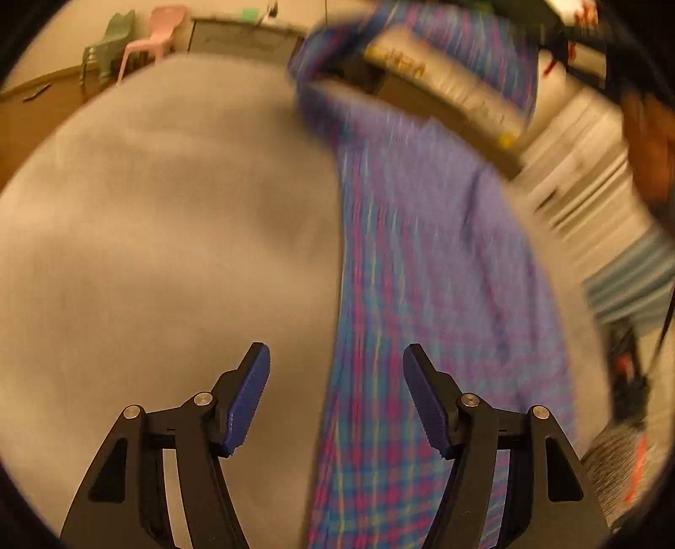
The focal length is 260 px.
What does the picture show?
A wide-angle view past two black gripper fingers shows a plaid cloth garment spread on a beige surface, with part of it lifted, in a room with small chairs in the background.

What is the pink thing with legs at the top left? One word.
Chair

How much larger is the depth of the point at [196, 151] than that of the spot at [147, 232]?
5.2 cm

How much farther off is the point at [395, 83] than the point at [155, 334]?
100.3 cm

Would you say the shirt at [422, 275] lies more than 10 cm from where the camera is? (yes/no)
yes

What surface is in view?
A large, plain beige surface fills much of the view.

